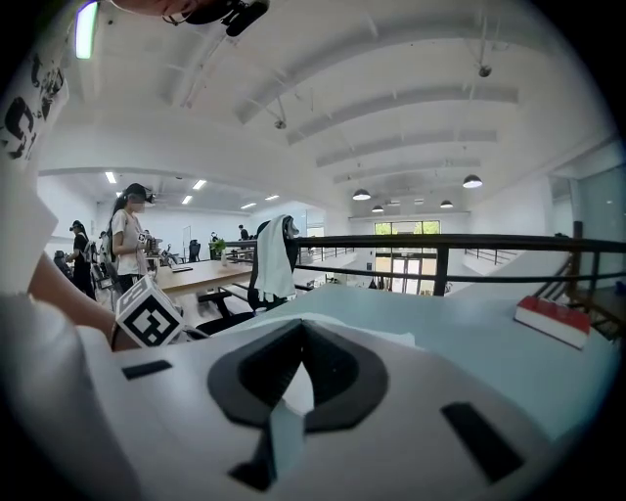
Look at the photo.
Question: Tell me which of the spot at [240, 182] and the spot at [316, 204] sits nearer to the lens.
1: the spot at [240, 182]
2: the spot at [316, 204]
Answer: 1: the spot at [240, 182]

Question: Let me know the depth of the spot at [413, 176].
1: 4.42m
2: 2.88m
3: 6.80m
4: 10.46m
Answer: 1: 4.42m

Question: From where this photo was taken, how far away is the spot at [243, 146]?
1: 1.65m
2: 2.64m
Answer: 2: 2.64m

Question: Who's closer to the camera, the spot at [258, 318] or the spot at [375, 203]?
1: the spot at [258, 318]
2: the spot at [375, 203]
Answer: 1: the spot at [258, 318]

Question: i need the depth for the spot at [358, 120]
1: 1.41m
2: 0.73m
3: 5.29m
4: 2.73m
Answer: 4: 2.73m

